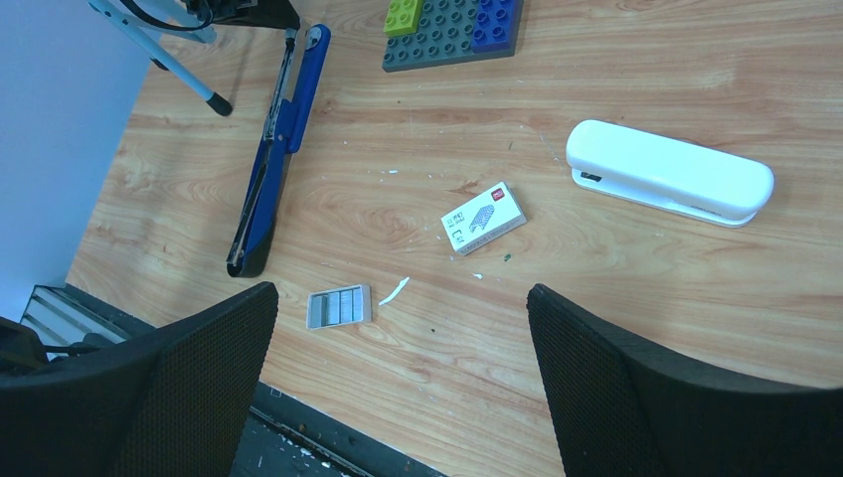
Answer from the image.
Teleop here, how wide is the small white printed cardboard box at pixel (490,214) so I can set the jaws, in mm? 33 mm
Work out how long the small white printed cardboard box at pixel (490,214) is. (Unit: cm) 5.5 cm
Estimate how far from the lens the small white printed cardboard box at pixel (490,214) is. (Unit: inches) 12.0 in
